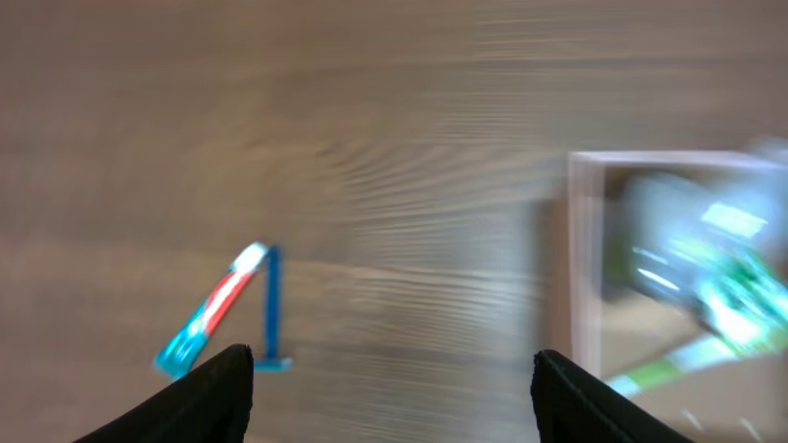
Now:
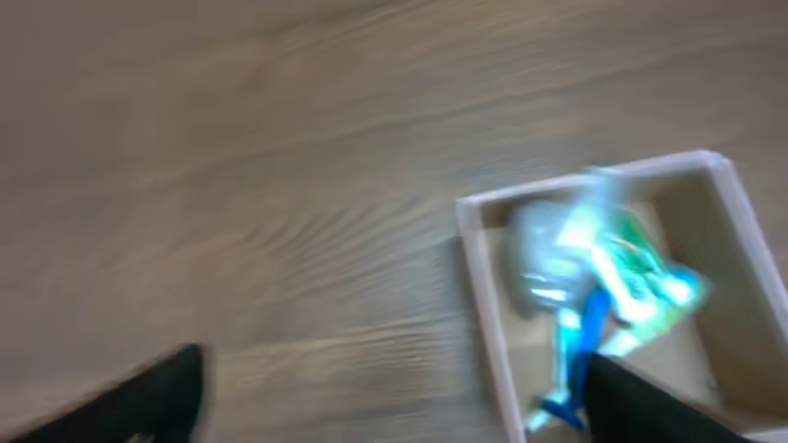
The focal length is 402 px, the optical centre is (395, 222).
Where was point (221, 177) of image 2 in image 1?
[306, 83]
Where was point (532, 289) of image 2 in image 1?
[641, 270]
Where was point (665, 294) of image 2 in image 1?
[777, 311]
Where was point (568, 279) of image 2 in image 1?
[690, 268]
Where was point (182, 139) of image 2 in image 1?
[274, 35]
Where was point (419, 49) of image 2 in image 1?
out of view
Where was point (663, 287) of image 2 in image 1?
[773, 303]
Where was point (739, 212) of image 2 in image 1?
out of view
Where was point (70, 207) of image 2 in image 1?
[154, 83]
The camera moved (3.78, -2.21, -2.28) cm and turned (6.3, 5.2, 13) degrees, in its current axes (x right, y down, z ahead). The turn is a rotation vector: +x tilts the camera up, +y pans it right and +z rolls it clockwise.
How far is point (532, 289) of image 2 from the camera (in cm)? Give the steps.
Match in image 1: (641, 270)
Lens distortion: small
With the camera's turn undone = (641, 270) rotated by (-6.3, -5.2, -13) degrees = (605, 261)
Shift in x = 605 − 532 = 73 px
Pixels from centre = 605 − 395 = 210 px
Depth = (focal length × move right − pixels from centre × move ahead) / shift = (402 × 3.78 − 210 × (-2.28)) / 73 = (1519.56 − (-478.8)) / 73 = 1998.36 / 73 = 27.4 cm
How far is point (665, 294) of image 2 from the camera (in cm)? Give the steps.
Match in image 1: (777, 311)
Lens distortion: small
With the camera's turn undone = (777, 311) rotated by (-6.3, -5.2, -13) degrees = (733, 269)
Shift in x = 733 − 665 = 68 px
Pixels from centre = 733 − 395 = 338 px
Depth = (focal length × move right − pixels from centre × move ahead) / shift = (402 × 3.78 − 338 × (-2.28)) / 68 = (1519.56 − (-770.64)) / 68 = 2290.2 / 68 = 33.7 cm
